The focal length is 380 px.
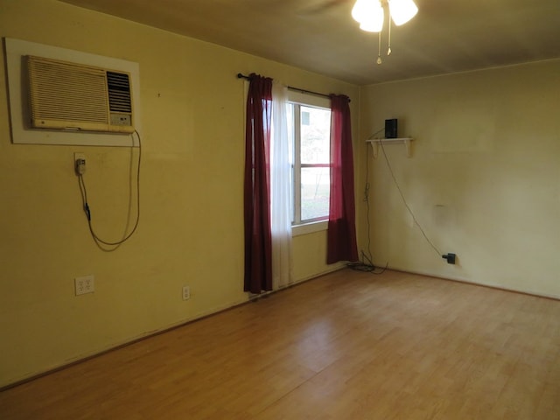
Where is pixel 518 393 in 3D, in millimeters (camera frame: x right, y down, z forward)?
(1416, 1089, 2268)

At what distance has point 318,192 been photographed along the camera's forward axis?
4.64 m

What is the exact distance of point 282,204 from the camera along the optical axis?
3.90 metres

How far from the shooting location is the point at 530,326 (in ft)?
10.5

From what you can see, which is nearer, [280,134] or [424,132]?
[280,134]

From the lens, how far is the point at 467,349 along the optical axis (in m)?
2.81

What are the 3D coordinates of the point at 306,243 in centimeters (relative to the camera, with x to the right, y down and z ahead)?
(31, 39, 447)

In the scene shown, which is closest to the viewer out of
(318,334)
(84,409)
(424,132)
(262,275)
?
(84,409)

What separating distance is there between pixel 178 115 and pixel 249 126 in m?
0.72

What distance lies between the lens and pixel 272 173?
3811 mm

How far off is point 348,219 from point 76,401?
135 inches

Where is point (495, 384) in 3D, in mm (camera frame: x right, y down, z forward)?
(1334, 1080, 2361)

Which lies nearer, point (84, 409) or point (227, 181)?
point (84, 409)

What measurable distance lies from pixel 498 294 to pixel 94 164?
4.01 meters

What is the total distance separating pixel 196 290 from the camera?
3324 millimetres

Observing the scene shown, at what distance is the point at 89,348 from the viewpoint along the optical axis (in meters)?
2.67

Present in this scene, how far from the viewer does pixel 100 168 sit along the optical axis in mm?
2650

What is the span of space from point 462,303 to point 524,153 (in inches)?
65.7

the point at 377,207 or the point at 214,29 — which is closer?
the point at 214,29

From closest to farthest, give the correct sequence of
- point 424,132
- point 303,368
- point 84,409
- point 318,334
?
point 84,409
point 303,368
point 318,334
point 424,132

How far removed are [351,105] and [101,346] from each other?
12.9 feet

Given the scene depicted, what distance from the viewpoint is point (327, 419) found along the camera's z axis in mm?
2033

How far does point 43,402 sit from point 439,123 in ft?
14.6
